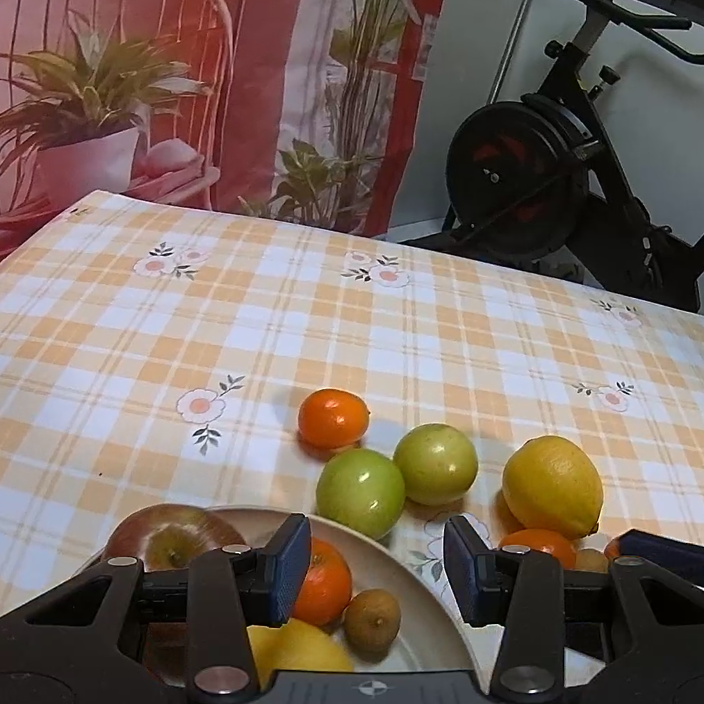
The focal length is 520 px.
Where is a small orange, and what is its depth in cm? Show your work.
Position in the image: (333, 418)
Edge pixels: (298, 419), (368, 419)
Size in pixels = 368 - 298 = 70 px
Real size ≈ 4.0 cm
Distance from the camera = focal length * real size / size in pixels = 520 * 4.0 / 70 = 29.7 cm
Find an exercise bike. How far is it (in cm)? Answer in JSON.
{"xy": [522, 160], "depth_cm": 125.8}
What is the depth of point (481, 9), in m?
1.210
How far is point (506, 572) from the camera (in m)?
0.109
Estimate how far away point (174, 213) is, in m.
0.497
